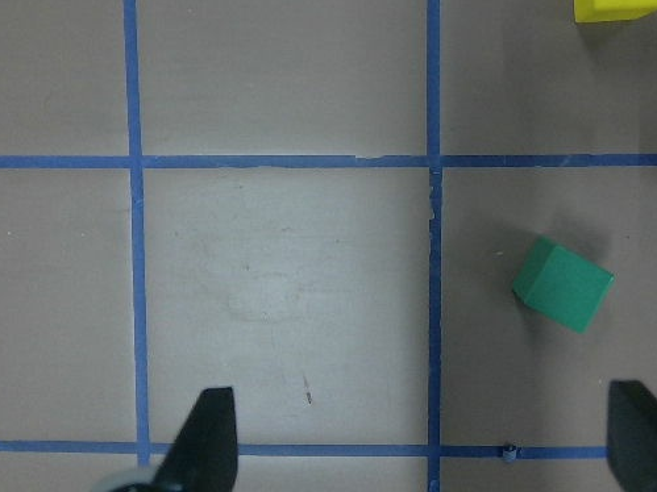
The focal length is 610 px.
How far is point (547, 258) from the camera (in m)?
0.44
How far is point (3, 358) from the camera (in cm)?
50.3
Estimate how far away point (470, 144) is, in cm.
48.3
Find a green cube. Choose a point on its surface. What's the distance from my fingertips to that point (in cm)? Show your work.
Where the fingertips would meet: at (416, 397), depth ≈ 16.0 cm
Green cube: at (560, 284), depth ≈ 43.7 cm
Forward = object depth − fingertip depth = 43.7 − 16.0 = 27.7 cm
Right of the fingertips ≈ 12.4 cm
Down from the fingertips ≈ 1.9 cm
Total distance = √(forward² + right² + down²) = √(27.7² + 12.4² + 1.9²) = 30.4 cm
